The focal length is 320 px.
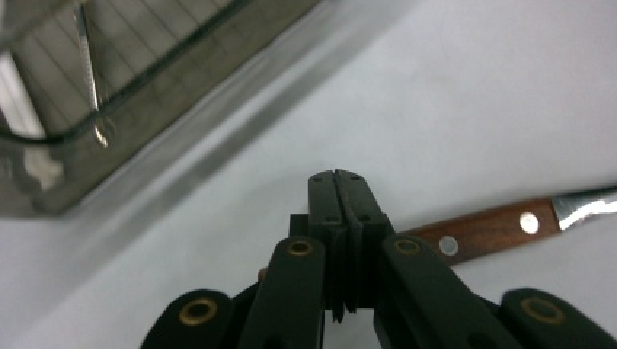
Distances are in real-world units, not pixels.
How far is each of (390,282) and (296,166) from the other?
0.197 feet

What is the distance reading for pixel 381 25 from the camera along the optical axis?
123mm

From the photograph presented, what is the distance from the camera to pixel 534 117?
4.52 inches

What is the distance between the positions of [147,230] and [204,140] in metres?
0.04

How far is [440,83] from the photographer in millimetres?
118

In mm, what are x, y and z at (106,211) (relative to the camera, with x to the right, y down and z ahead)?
(-73, 13, 114)

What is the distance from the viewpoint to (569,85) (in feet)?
0.38

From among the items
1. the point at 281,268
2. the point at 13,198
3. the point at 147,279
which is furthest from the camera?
the point at 147,279

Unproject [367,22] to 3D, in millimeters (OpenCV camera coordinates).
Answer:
(23, -60, 123)

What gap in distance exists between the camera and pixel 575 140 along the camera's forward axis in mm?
113

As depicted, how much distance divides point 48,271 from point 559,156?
0.19 meters

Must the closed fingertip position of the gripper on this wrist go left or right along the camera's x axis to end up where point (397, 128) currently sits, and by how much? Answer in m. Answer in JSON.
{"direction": "right", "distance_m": 0.023}

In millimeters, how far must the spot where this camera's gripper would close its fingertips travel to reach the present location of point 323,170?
10

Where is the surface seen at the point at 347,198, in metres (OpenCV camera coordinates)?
(0.010, 0.006, 0.083)

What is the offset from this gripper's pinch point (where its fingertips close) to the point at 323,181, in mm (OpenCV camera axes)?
(-5, -6, -20)

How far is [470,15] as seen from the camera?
122 millimetres

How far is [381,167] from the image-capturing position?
11.4 cm

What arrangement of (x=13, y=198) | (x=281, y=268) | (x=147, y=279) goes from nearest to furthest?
(x=281, y=268) < (x=13, y=198) < (x=147, y=279)

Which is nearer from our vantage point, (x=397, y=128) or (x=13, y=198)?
(x=13, y=198)

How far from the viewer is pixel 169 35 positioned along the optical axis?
0.402ft

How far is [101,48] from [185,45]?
5.9 centimetres

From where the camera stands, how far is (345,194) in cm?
8.5

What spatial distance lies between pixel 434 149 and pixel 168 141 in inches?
3.85

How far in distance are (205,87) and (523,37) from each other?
0.12 meters

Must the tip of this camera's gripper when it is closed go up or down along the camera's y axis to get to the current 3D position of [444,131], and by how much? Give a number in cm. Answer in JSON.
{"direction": "up", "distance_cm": 2.3}

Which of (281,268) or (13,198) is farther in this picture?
(13,198)
